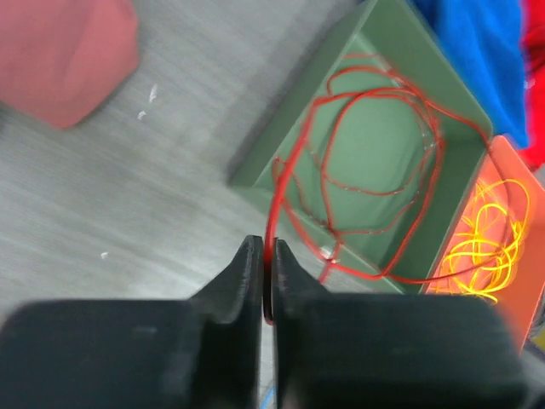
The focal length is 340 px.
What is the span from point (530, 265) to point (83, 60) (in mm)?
501

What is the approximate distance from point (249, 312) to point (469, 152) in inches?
13.45

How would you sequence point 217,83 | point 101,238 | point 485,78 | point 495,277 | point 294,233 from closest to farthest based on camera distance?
point 101,238, point 217,83, point 294,233, point 485,78, point 495,277

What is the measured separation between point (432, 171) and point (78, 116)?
1.081 feet

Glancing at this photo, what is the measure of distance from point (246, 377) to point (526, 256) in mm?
477

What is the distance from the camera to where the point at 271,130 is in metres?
0.262

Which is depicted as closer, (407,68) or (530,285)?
(407,68)

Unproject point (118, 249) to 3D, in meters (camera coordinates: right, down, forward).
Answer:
(-0.109, 0.030, 0.235)

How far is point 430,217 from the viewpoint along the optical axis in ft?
1.074

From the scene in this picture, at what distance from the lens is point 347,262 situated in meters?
0.275

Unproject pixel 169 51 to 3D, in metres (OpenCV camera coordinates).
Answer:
(-0.076, -0.113, 0.242)

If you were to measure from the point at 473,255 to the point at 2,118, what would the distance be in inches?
18.42

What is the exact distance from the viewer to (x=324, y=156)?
1.001 feet

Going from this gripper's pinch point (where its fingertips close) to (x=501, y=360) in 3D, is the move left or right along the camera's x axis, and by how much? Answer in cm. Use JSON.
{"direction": "right", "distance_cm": 2.5}

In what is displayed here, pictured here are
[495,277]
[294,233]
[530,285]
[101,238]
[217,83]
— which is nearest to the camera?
[101,238]

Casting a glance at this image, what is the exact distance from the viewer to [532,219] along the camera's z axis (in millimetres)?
425

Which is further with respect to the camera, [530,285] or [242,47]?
[530,285]

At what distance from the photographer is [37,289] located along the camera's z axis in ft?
0.704

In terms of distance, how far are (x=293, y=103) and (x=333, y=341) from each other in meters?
0.244

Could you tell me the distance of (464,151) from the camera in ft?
1.115

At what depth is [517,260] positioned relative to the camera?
1.376ft

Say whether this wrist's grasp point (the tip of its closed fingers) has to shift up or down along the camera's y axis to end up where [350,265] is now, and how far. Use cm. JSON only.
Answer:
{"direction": "down", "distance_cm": 3.0}

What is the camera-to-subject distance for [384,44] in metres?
0.307

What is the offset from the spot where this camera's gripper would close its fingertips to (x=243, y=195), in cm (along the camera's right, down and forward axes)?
(-2.0, -2.7, 11.5)

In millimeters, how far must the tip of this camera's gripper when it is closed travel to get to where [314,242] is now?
122

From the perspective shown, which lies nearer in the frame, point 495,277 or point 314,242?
point 314,242

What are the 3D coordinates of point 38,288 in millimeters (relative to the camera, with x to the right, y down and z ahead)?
(-152, 53, 215)
